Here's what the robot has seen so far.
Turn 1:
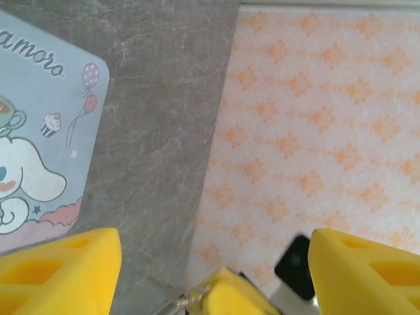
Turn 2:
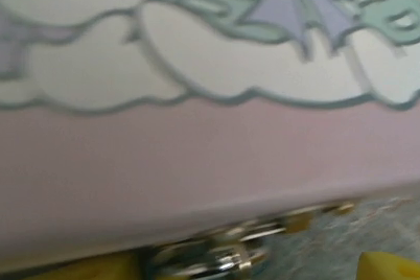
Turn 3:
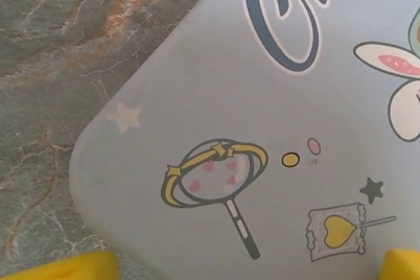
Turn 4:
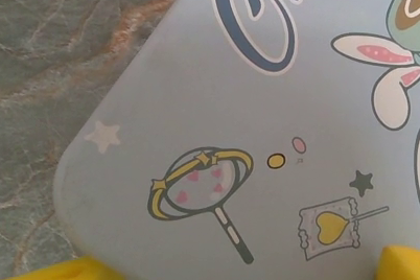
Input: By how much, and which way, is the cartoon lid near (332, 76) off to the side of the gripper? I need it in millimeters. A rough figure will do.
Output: Right by 18 mm.
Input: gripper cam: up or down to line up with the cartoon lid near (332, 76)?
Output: Up.
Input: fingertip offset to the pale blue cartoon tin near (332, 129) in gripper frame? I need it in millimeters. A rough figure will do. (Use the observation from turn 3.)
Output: Right by 18 mm, up by 30 mm and forward by 12 mm.
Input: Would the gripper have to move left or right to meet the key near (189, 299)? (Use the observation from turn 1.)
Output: Left.
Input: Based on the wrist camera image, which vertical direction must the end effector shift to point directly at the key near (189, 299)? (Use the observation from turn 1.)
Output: Down.
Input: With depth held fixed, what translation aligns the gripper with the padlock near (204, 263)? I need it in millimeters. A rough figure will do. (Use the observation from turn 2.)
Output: Left by 9 mm and up by 9 mm.
